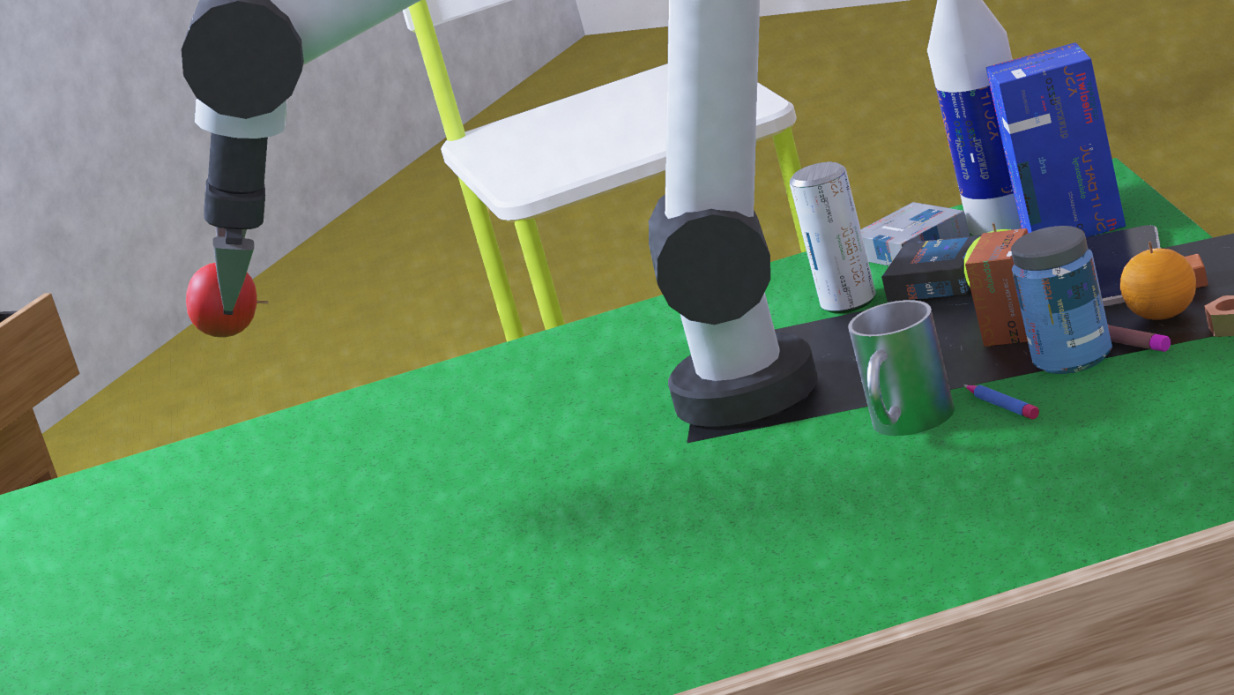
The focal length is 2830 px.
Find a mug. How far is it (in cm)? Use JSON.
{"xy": [902, 368], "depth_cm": 232.2}
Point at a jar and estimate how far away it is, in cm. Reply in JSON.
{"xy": [1060, 300], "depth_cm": 234.3}
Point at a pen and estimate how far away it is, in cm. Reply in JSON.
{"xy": [1004, 401], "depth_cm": 233.4}
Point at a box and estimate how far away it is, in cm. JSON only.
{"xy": [928, 270], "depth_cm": 260.2}
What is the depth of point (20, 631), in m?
2.45
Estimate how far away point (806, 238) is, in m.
2.62
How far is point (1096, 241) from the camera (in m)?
2.61
